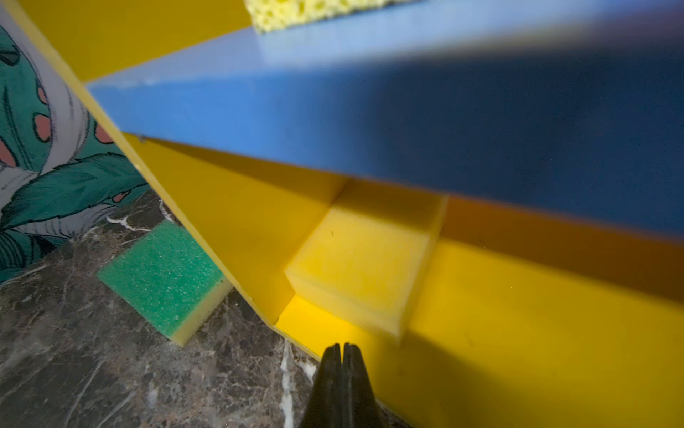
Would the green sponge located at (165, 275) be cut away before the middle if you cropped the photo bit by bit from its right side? No
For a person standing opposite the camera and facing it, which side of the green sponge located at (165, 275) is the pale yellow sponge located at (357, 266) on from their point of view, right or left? Left
